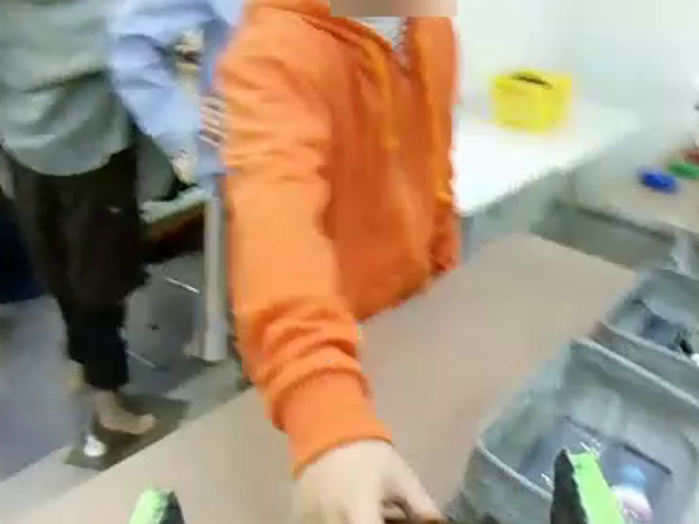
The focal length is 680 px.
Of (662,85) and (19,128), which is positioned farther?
(662,85)

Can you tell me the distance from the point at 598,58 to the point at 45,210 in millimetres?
3048

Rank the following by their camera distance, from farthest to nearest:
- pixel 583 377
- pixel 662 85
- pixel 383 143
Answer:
pixel 662 85, pixel 383 143, pixel 583 377

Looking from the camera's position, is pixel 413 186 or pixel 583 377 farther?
pixel 413 186

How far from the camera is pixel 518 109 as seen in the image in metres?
2.391

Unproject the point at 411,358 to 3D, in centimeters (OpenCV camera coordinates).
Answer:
(8.7, 13.5, 94.5)

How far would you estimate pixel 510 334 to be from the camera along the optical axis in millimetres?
1012

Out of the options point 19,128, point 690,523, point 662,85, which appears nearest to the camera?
point 690,523

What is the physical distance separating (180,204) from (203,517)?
6.381 feet

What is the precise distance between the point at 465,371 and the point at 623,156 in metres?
3.115

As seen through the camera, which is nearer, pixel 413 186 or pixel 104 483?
pixel 104 483

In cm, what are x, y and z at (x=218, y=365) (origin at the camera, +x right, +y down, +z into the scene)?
(-47.6, 37.5, 241.6)

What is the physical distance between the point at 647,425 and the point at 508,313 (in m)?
0.343

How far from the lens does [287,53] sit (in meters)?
0.821

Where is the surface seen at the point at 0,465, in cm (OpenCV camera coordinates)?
(-106.0, 60.4, 181.0)

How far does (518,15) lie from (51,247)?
2.755 metres

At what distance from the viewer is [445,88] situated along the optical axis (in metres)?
1.045

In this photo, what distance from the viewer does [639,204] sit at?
2050 millimetres

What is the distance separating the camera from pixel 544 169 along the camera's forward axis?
1.856 m

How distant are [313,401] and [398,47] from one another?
590 millimetres

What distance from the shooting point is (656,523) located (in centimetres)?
65.1

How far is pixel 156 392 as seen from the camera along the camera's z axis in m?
2.247

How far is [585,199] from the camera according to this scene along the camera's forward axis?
378.8cm
